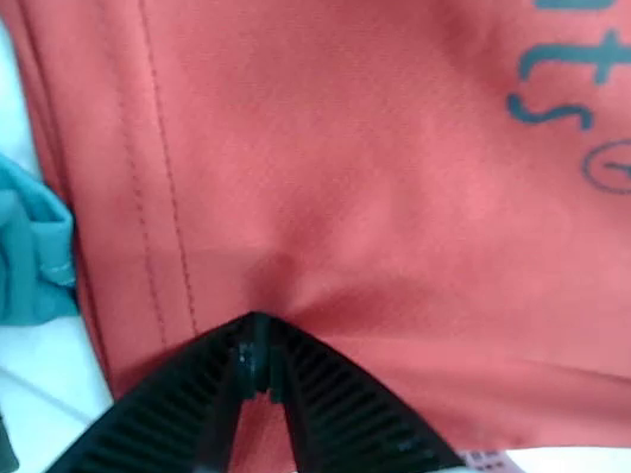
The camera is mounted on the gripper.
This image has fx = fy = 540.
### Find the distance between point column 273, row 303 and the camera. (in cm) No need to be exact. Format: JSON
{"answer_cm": 12}

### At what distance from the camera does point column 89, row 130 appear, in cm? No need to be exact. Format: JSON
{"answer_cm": 10}

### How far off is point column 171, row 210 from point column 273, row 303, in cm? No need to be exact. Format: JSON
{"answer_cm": 3}

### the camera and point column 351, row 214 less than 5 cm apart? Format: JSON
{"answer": false}

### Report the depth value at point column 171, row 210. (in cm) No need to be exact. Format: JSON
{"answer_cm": 11}

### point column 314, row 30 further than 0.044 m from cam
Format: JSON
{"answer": true}

